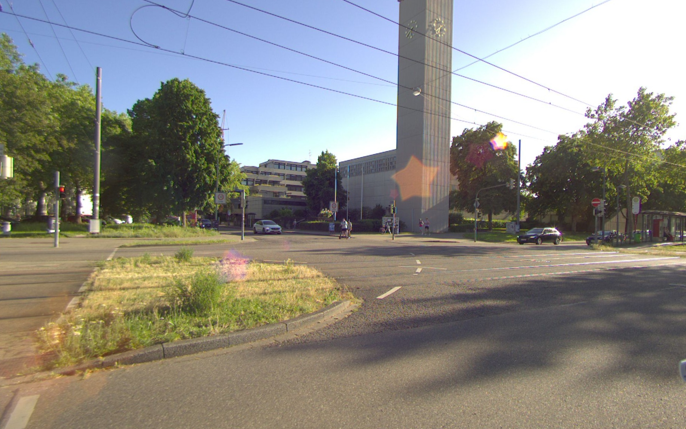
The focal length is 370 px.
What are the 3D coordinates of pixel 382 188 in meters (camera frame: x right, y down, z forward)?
(8.03, -4.97, 74.45)

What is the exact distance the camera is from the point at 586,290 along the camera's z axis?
775 cm

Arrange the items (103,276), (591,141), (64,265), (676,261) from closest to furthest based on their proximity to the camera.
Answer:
(103,276), (64,265), (676,261), (591,141)

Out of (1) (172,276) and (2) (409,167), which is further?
(2) (409,167)

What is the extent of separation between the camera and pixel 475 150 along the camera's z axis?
59.7 m

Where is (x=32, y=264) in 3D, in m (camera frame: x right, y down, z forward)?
(-7.93, 1.22, 9.35)

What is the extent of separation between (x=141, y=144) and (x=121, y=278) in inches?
1622

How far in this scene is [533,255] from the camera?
1549 cm

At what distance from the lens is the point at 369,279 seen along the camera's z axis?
834 centimetres

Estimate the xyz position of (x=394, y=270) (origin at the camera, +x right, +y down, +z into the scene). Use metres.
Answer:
(1.36, 1.43, 9.79)

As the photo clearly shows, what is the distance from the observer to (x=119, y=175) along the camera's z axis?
42370 millimetres

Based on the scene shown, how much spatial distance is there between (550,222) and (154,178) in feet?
240

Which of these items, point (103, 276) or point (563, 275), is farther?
point (563, 275)

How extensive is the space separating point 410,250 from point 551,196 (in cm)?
4676

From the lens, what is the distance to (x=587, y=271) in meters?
10.7

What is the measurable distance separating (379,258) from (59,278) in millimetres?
8636

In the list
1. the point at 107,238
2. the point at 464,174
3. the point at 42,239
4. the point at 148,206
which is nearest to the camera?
the point at 42,239

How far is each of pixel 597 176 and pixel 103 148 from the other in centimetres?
6198

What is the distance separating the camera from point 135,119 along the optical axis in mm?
44962

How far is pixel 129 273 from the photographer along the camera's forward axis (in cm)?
778

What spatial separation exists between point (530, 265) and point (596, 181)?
46.0m

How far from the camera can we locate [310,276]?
8.34m

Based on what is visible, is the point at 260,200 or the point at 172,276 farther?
the point at 260,200
